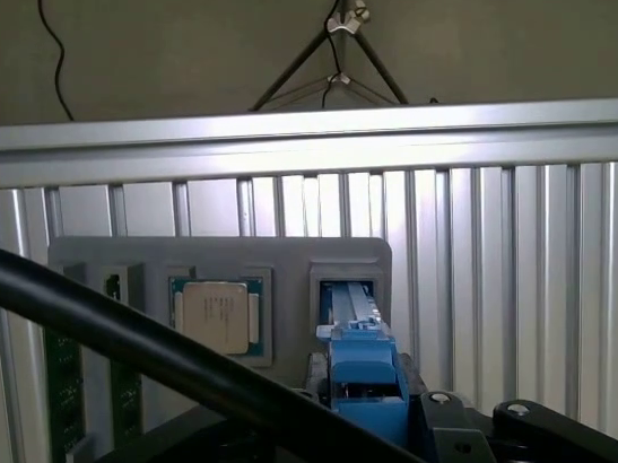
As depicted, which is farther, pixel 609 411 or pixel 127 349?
pixel 609 411

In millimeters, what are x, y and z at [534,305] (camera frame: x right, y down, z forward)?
(141, 46, 269)

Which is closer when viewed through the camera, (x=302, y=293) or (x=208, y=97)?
(x=302, y=293)

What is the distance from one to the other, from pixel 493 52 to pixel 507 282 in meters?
0.995

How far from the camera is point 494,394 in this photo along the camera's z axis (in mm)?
272

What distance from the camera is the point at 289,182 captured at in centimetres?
27.2

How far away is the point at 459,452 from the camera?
8.4cm

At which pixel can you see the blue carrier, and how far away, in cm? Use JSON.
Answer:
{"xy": [363, 372], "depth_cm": 11.4}

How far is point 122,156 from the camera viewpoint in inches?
10.82

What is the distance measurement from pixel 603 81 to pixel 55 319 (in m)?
1.324

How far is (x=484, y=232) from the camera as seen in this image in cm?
26.9

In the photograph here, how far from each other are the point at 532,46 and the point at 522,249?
102.5 cm

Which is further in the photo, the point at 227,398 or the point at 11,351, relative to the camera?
the point at 11,351

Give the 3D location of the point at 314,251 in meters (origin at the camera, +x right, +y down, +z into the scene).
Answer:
(0.004, 0.012, 0.266)

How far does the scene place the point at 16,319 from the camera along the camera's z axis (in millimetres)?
283

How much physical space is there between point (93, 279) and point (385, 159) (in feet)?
0.615

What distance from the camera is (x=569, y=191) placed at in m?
0.269

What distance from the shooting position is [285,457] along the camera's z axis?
81 mm
